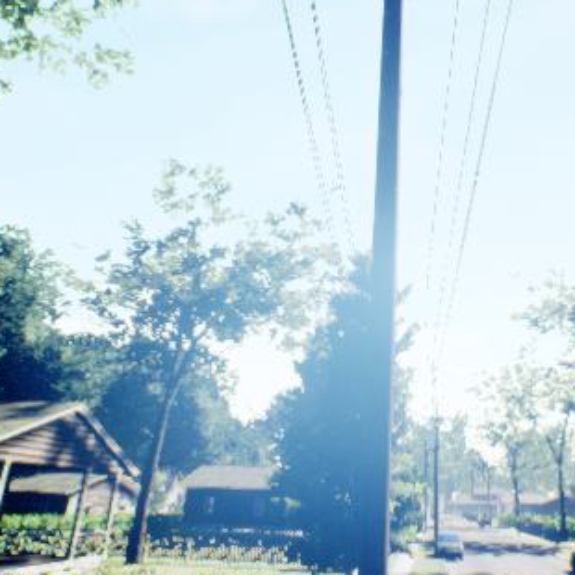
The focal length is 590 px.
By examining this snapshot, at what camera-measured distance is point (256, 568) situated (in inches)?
1309

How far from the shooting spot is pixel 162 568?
32.7 meters

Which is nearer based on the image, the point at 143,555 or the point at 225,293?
the point at 143,555

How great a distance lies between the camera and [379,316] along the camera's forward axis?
4795 mm

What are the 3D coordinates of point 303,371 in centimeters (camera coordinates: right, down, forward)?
(207, 811, 5830)

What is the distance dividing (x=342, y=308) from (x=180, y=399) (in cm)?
5081

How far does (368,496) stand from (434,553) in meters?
41.7

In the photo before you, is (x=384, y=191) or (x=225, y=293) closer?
(x=384, y=191)

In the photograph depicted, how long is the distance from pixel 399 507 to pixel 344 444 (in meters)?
3.80

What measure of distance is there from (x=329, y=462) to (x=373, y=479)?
82.3ft

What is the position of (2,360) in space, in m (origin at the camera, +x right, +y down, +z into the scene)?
(-22.64, 5.93, 54.07)

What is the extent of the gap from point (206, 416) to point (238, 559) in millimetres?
44117

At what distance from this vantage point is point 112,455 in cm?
2764

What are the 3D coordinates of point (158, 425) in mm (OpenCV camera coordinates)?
(-7133, 8092, 37097)

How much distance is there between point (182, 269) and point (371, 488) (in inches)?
1206

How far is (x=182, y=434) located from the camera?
78.0m

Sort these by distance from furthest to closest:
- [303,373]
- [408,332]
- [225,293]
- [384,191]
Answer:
1. [303,373]
2. [225,293]
3. [408,332]
4. [384,191]

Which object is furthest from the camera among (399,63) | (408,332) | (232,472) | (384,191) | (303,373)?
(232,472)

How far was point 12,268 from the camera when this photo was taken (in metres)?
57.0

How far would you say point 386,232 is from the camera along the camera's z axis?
5033 mm

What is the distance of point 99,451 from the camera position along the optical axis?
87.7ft

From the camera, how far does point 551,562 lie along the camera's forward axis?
38.9m
